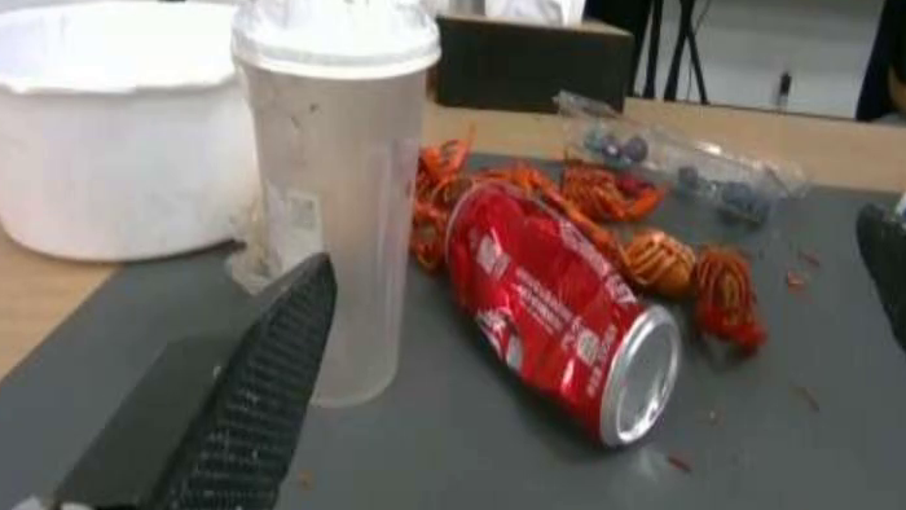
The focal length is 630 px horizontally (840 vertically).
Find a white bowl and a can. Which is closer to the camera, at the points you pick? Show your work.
White bowl: at (106, 114), depth ≈ 34.5 cm
Can: at (554, 308), depth ≈ 30.7 cm
Compare the depths: 30.7 < 34.5
Closer: can
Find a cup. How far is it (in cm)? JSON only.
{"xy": [334, 49], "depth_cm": 23.9}
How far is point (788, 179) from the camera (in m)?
0.618
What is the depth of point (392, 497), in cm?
25.8
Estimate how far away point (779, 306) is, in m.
0.423
